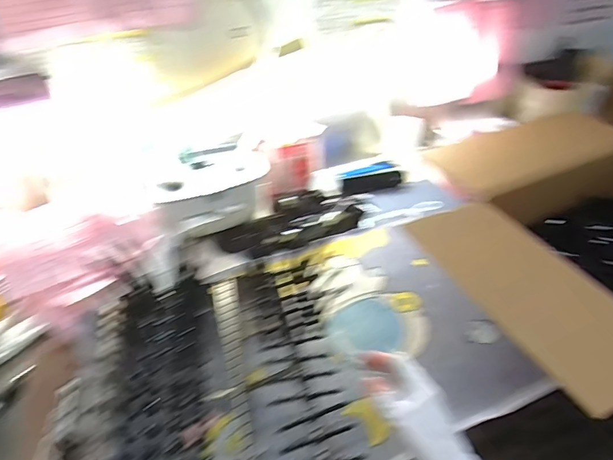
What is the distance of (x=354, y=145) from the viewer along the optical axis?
1.022 meters

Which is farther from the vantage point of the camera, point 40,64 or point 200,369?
point 40,64

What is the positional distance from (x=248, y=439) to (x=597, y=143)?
86.2 centimetres

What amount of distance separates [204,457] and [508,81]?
1.011 m

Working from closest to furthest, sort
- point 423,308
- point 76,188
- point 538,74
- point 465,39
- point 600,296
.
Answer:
point 600,296 → point 423,308 → point 76,188 → point 465,39 → point 538,74

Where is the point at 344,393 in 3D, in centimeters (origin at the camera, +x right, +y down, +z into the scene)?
(4.3, 18.7, 46.8)

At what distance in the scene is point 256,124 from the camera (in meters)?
0.813

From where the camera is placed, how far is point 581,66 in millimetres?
1048

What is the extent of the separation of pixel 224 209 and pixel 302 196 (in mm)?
177

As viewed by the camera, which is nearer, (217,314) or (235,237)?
(217,314)

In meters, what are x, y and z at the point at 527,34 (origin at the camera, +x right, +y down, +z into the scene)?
(0.581, -0.511, 1.103)

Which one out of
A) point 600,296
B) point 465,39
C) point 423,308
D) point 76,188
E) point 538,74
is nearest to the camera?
point 600,296

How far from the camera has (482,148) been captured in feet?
3.542

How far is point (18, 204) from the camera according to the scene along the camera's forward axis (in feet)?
2.399

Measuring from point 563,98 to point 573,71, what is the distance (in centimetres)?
10.7

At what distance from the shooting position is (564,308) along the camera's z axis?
1.708 ft

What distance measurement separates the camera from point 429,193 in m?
0.907

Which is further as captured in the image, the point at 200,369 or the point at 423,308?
the point at 423,308

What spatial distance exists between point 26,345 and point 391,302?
533mm

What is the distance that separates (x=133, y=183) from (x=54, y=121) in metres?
0.152

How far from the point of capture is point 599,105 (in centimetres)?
103.5

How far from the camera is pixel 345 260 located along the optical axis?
73.5 cm

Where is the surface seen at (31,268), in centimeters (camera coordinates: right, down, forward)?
(-38.3, 5.6, 59.0)
